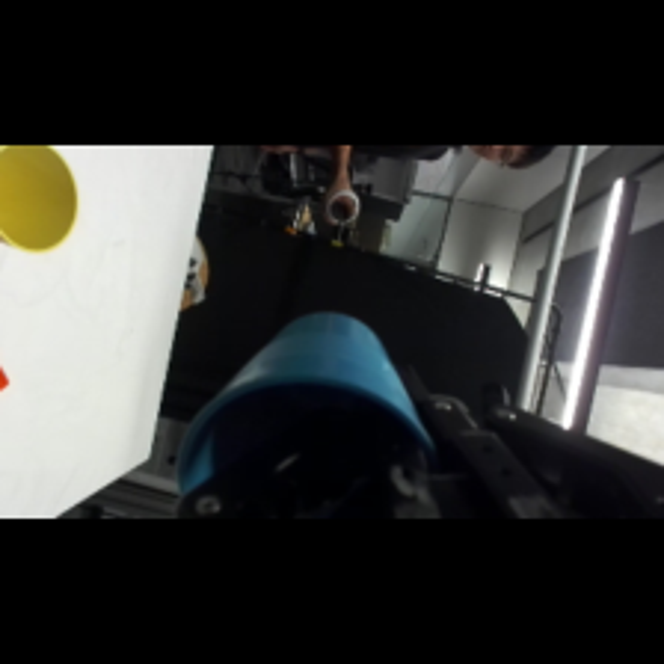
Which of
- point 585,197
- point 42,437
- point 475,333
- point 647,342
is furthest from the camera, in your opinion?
point 585,197

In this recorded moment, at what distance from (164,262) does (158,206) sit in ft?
0.283

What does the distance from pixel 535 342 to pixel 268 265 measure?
86.6 centimetres

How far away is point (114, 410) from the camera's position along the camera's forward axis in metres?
0.519

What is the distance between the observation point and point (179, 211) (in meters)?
0.581

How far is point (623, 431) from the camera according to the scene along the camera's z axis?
1.941 metres

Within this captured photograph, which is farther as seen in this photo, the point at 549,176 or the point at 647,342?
the point at 549,176

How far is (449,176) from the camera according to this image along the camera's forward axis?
9.472 ft

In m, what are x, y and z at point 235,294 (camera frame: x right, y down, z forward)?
(-0.290, -0.124, 1.066)

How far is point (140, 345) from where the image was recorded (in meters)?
0.549

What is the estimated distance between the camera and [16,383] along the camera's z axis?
0.356 metres

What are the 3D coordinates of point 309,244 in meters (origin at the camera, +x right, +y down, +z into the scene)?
(-0.072, -0.283, 1.100)

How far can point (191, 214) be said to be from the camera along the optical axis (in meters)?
0.620

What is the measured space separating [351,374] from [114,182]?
0.467m

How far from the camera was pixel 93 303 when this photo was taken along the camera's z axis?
0.436 m

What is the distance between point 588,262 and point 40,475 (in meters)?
2.979

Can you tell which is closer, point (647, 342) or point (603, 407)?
point (647, 342)

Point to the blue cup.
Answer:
(315, 398)
